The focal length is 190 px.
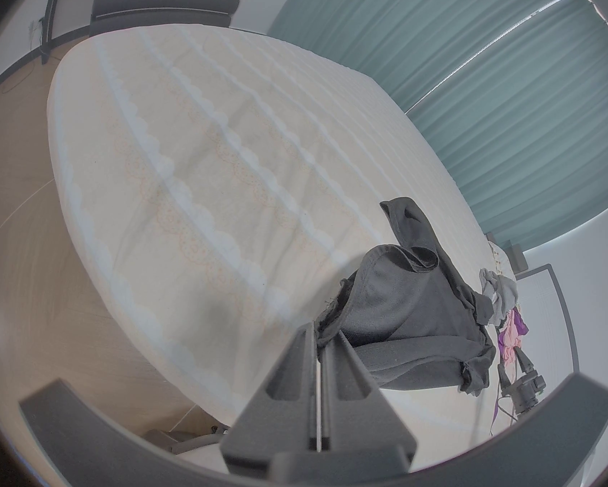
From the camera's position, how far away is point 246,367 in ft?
0.369

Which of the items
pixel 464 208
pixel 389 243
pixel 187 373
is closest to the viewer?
pixel 187 373

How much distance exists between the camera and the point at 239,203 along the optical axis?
15.1cm

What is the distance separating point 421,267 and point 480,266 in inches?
26.57

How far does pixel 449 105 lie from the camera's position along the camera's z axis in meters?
0.920

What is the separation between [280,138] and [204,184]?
0.115 meters

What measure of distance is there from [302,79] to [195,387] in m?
0.491

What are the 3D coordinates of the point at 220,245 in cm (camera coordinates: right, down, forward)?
(-6.1, 0.2, 13.2)

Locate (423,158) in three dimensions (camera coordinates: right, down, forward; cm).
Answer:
(48.2, -34.2, 61.8)

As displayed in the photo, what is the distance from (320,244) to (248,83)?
0.254m

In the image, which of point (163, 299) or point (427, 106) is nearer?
point (163, 299)

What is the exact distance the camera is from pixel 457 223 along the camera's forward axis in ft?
1.772

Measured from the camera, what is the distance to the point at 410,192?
36.4 cm

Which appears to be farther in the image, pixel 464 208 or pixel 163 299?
pixel 464 208

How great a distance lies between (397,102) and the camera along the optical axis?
1143 mm

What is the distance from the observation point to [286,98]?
0.805 ft

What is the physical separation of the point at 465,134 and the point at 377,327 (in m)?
1.679

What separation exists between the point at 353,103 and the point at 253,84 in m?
0.309

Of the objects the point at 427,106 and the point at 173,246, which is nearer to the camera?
the point at 173,246

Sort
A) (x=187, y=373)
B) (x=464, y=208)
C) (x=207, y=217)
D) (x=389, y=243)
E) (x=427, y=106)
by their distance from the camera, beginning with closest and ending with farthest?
(x=187, y=373)
(x=207, y=217)
(x=389, y=243)
(x=464, y=208)
(x=427, y=106)

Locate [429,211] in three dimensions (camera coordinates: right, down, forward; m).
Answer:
(0.302, -0.076, 0.390)

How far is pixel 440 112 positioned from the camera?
99.6 cm

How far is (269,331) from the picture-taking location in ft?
0.422
